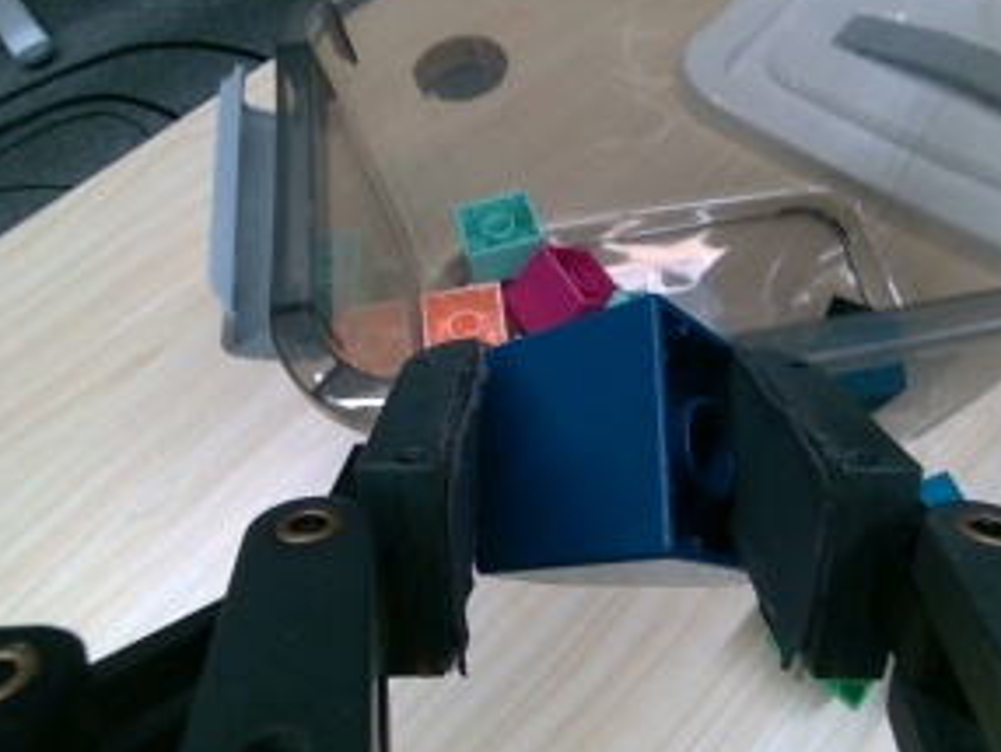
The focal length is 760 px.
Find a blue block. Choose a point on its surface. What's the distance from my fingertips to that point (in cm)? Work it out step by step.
Where the fingertips would meet: pixel (610, 411), depth ≈ 11.2 cm
Blue block: pixel (607, 459), depth ≈ 9.1 cm
Forward = object depth - fingertip depth = 9.1 - 11.2 = -2.1 cm
Right of the fingertips ≈ -0.2 cm
Down from the fingertips ≈ 0.5 cm
Straight-line distance = sqrt(forward^2 + right^2 + down^2) = sqrt((-2.1)^2 + (-0.2)^2 + 0.5^2) = 2.2 cm
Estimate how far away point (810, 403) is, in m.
0.085
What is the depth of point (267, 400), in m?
0.315
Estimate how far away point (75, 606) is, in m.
0.279
